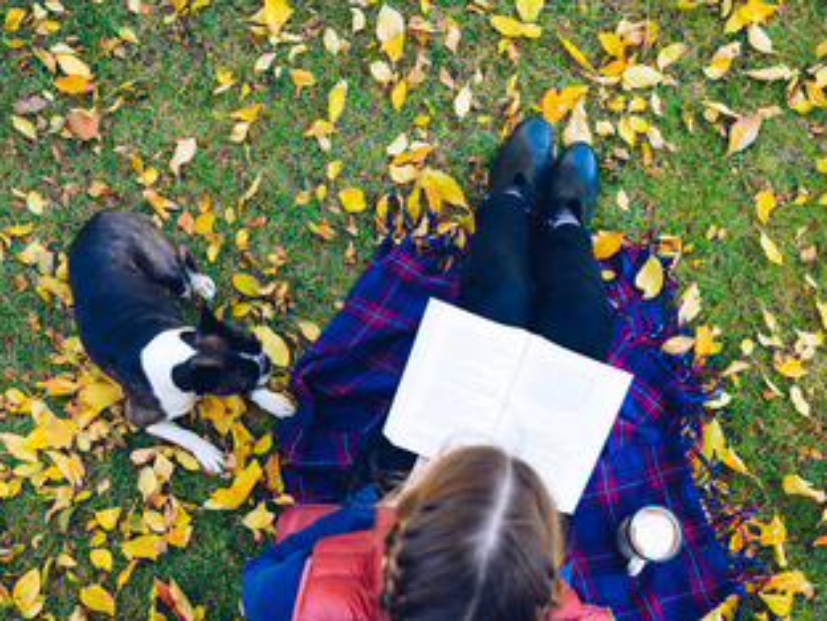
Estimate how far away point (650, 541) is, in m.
2.650
